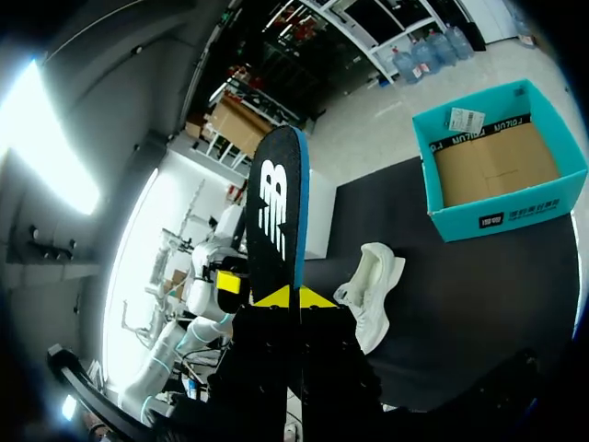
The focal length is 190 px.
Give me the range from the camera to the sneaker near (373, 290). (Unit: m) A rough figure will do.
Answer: 0.37 m
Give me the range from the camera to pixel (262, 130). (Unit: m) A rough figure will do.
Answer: 3.28 m
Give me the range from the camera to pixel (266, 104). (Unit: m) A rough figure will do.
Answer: 3.10 m
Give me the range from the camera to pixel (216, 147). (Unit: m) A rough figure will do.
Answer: 4.68 m
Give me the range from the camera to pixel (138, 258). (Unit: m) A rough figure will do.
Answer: 3.41 m
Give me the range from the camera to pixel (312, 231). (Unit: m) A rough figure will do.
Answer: 0.65 m
